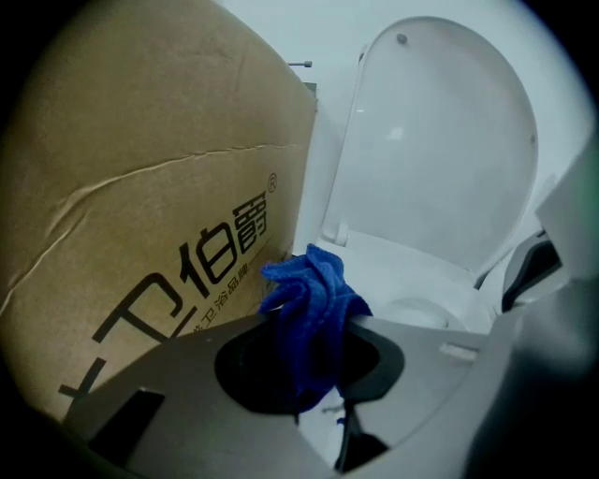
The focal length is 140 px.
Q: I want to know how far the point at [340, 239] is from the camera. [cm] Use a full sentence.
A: From the viewpoint of this photo, the point at [340, 239] is 20.0 centimeters away.
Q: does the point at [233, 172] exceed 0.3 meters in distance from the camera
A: no
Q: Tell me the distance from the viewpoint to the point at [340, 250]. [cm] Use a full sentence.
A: The distance from the camera to the point at [340, 250] is 19.0 centimeters.
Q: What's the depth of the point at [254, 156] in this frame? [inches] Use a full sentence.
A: The depth of the point at [254, 156] is 6.3 inches.
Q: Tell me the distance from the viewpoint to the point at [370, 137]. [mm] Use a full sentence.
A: The range from the camera to the point at [370, 137] is 140 millimeters.
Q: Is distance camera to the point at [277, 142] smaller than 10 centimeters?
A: no
